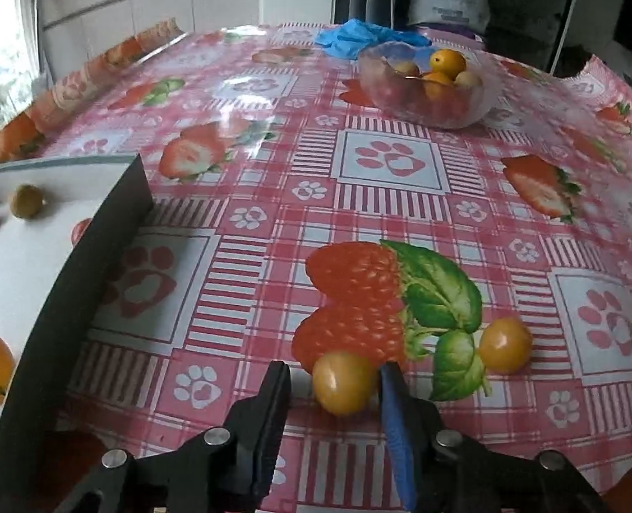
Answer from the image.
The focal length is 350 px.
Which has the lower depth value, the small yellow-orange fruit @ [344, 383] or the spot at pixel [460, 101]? The small yellow-orange fruit @ [344, 383].
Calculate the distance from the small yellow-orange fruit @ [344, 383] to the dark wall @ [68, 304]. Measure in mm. ~119 mm.
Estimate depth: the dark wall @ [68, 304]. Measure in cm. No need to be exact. ~12 cm.
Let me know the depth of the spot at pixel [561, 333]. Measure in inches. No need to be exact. ~5 in.
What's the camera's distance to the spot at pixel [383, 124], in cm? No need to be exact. ~26 cm.
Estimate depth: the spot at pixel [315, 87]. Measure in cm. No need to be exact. ~31 cm.
